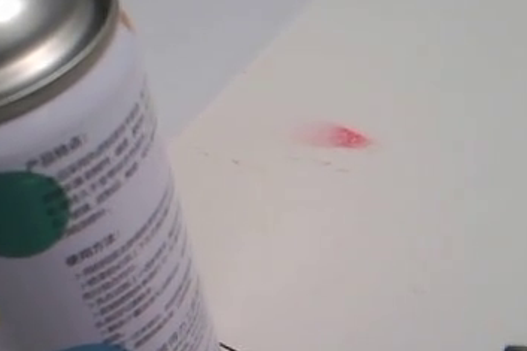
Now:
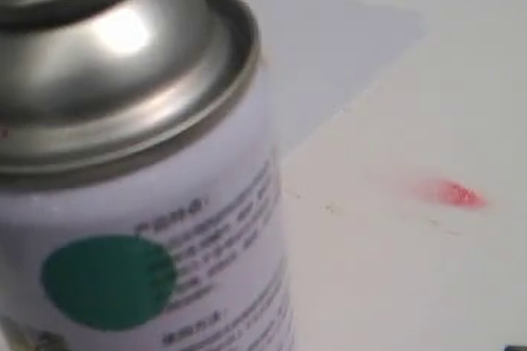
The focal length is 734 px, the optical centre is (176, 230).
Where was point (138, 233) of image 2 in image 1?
[29, 168]
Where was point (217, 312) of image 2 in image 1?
[111, 235]
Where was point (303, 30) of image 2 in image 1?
[200, 0]
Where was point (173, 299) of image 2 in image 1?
[70, 224]
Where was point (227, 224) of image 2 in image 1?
[107, 157]
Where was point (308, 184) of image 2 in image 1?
[213, 140]
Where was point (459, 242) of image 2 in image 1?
[347, 176]
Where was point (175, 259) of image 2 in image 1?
[65, 189]
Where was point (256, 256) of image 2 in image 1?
[138, 184]
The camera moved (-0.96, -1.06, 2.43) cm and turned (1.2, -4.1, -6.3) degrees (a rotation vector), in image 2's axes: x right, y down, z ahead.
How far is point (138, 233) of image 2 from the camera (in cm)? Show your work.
Match in image 1: (29, 168)
Lens distortion: small
With the camera's turn undone = (29, 168) rotated by (-1.2, 4.1, 6.3) degrees = (90, 171)
Disparity in y = 171 - 233 = -62 px
Pixels from centre = 171 - 230 = -59 px
Depth = (focal length · move down - pixels from centre · move ahead) / disparity = (734 · (-1.06) - (-59) · 2.43) / (-62) = (-778.04 - (-143.37)) / (-62) = -634.67 / (-62) = 10.2 cm
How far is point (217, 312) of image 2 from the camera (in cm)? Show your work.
Match in image 1: (111, 235)
Lens distortion: small
With the camera's turn undone = (111, 235) rotated by (-1.2, 4.1, 6.3) degrees = (163, 246)
Disparity in y = 246 - 312 = -66 px
Pixels from centre = 246 - 230 = 16 px
Depth = (focal length · move down - pixels from centre · move ahead) / disparity = (734 · (-1.06) - 16 · 2.43) / (-66) = (-778.04 - 38.88) / (-66) = -816.92 / (-66) = 12.4 cm
